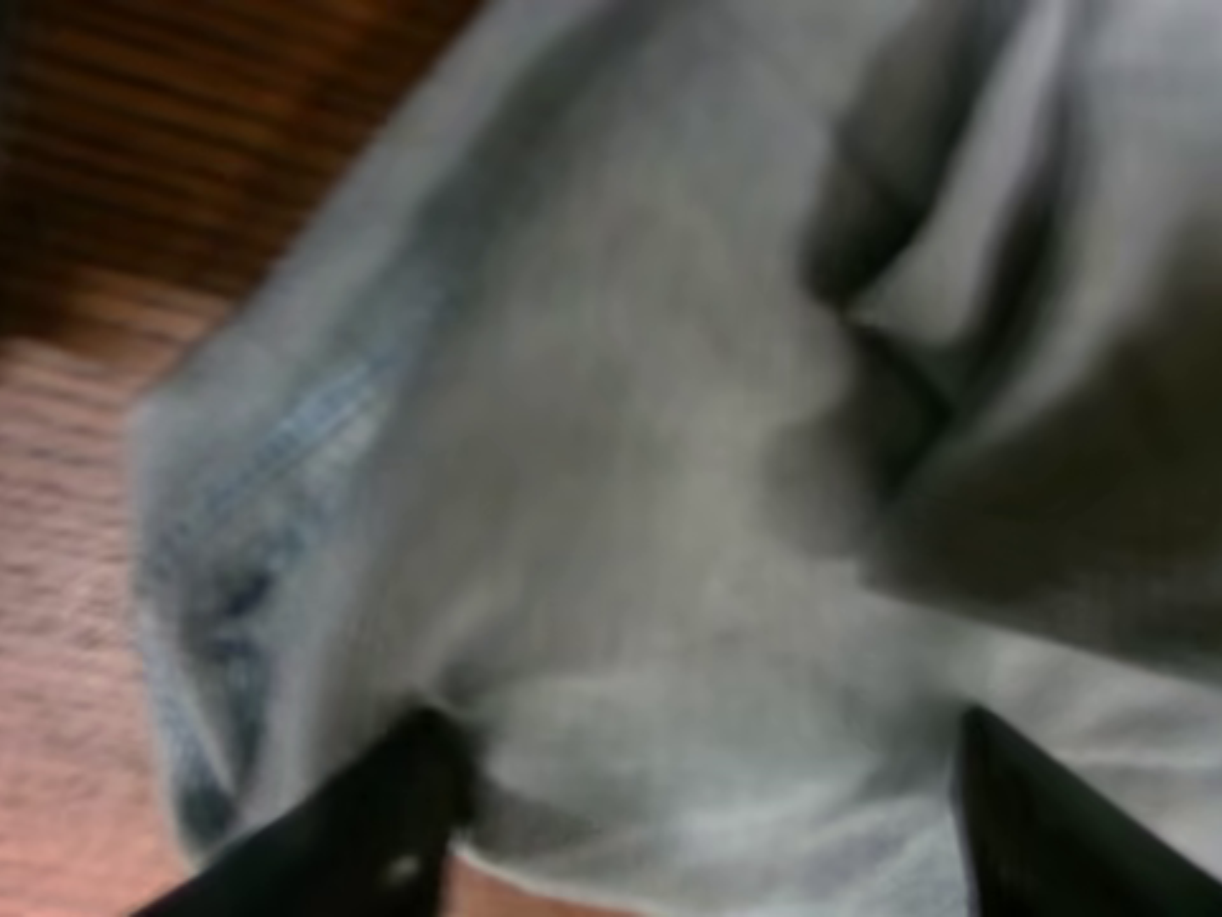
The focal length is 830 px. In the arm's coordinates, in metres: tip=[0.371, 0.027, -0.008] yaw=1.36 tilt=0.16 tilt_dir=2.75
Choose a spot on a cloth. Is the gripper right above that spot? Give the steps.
Cloth: pixel (828, 342)
Going straight down, the gripper lands at: (705, 743)
Offset right in the image ≈ 0.011 m
Offset up in the image ≈ 0.047 m
Image right, in the arm's axes = (cos(yaw), sin(yaw)) = (cos(1.36), sin(1.36)) = (0.209, 0.978)
Image up, in the arm's axes = (-sin(yaw), cos(yaw)) = (-0.978, 0.209)
Move = offset right × image right + offset up × image up = 0.011 × (0.209, 0.978) + 0.047 × (-0.978, 0.209) = (-0.044, 0.021) m
Goal = tip + move = (0.371, 0.027) + (-0.044, 0.021) = (0.327, 0.048) m
Length of the move = √((-0.044)² + 0.021²) = 0.049 m
Lined up (within 0.02 m)? 0.049 ≥ 0.02, so no
